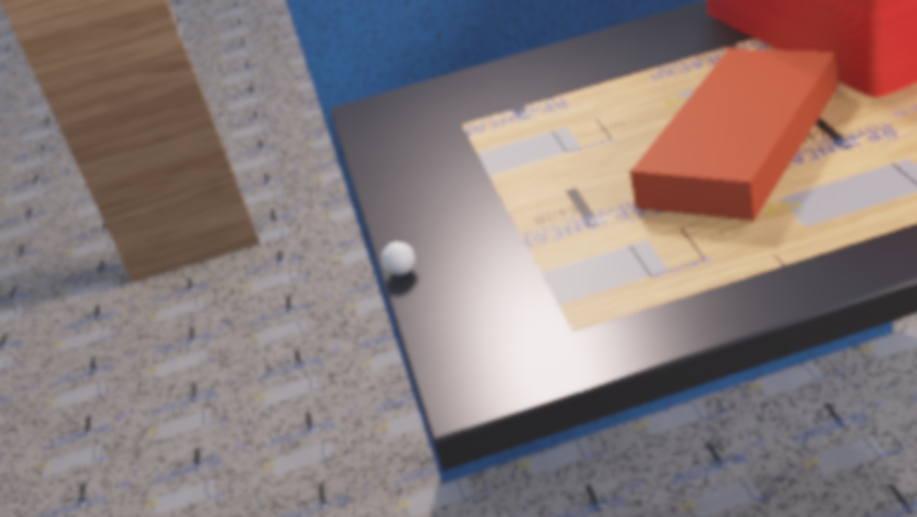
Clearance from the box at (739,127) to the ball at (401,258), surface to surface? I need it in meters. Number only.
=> 0.18
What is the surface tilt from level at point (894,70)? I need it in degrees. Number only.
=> 90
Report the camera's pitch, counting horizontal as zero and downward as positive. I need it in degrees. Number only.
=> 31
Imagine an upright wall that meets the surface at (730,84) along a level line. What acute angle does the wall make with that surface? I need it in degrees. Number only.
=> 90
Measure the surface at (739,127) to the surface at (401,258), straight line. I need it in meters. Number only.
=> 0.29
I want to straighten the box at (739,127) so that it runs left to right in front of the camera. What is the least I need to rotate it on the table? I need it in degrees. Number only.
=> 59
